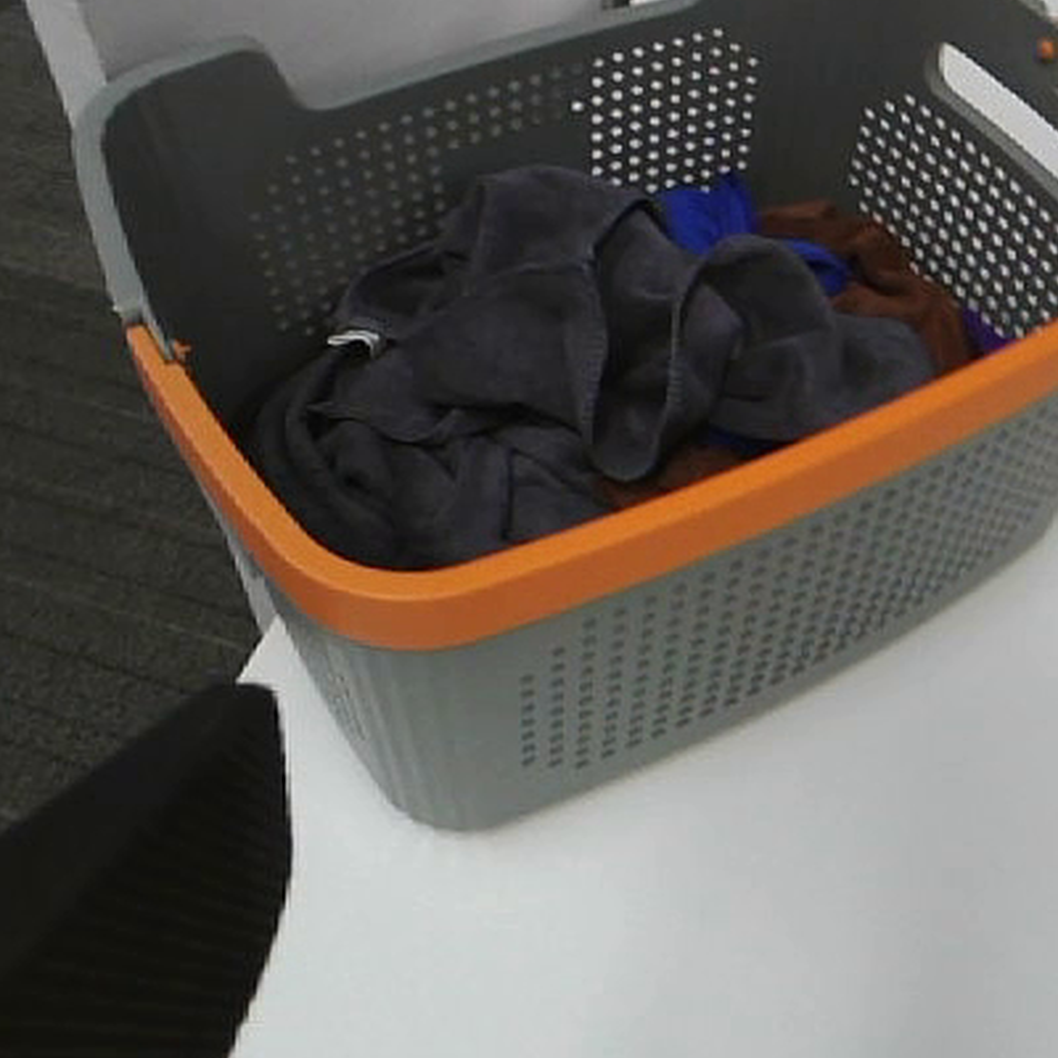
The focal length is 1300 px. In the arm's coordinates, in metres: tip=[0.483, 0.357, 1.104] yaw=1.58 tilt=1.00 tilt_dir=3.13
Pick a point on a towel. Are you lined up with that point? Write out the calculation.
Towel: pixel (535, 361)
Going straight down, the gripper lands: below the picture
Offset right in the picture ≈ -0.041 m
Offset up in the picture ≈ 0.284 m
Picture right, in the arm's axes = (cos(yaw), sin(yaw)) = (cos(1.58), sin(1.58)) = (-0.009, 1.000)
Picture up, in the arm's axes = (-sin(yaw), cos(yaw)) = (-1.000, -0.009)
Move = offset right · picture right + offset up · picture up = -0.041 · (-0.009, 1.000) + 0.284 · (-1.000, -0.009) = (-0.284, -0.044) m
Goal = tip + move = (0.483, 0.357) + (-0.284, -0.044) = (0.199, 0.313) m
Distance to move = √((-0.284)² + (-0.044)²) = 0.287 m
Lined up (within 0.02 m)? 0.287 ≥ 0.02, so no
